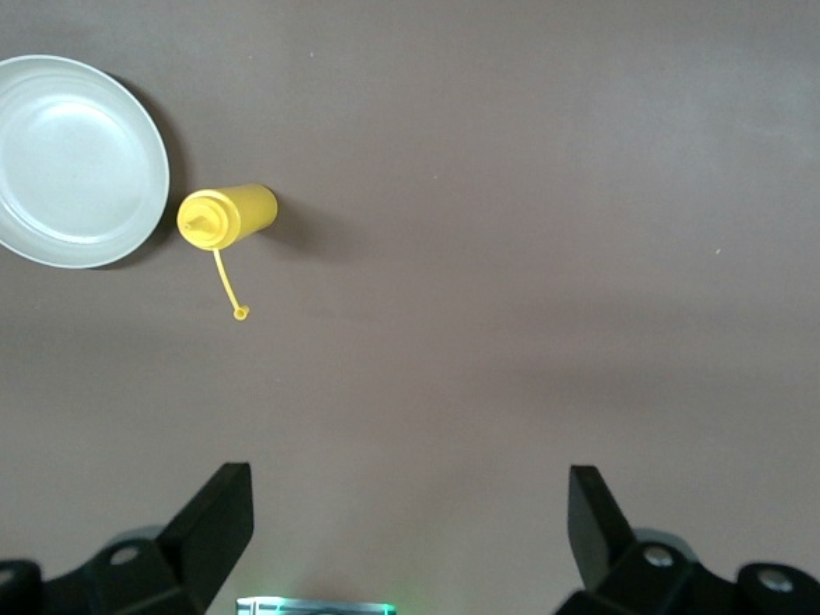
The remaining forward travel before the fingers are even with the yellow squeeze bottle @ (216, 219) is 25.9 centimeters.
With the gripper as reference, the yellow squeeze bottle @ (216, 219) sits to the left.
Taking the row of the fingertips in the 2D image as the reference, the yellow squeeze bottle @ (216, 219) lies above it.
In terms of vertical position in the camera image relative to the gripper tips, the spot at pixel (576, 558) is further down.
